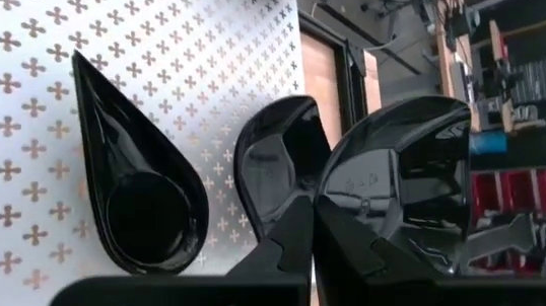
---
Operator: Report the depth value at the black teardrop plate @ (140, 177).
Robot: I'd say 13.4 centimetres.
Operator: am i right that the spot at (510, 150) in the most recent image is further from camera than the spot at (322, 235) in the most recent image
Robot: yes
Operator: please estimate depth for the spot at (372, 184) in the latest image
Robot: 11.7 centimetres.
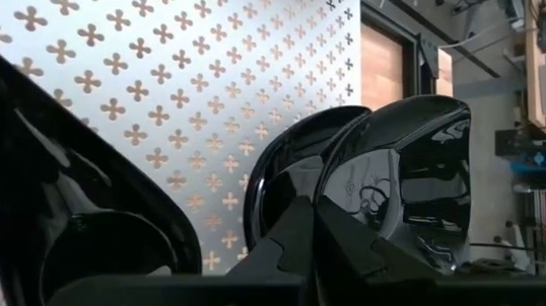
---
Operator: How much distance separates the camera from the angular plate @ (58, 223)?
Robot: Looks like 8.4 centimetres.
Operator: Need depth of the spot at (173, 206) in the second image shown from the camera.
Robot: That's 10.4 centimetres.
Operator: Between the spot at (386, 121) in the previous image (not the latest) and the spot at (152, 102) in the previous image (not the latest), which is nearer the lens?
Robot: The spot at (386, 121) in the previous image (not the latest) is closer.
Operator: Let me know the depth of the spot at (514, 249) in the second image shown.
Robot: I'd say 293.0 centimetres.
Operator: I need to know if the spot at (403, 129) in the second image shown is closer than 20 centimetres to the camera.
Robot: yes
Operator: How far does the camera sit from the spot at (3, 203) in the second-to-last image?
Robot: Approximately 11.6 centimetres.
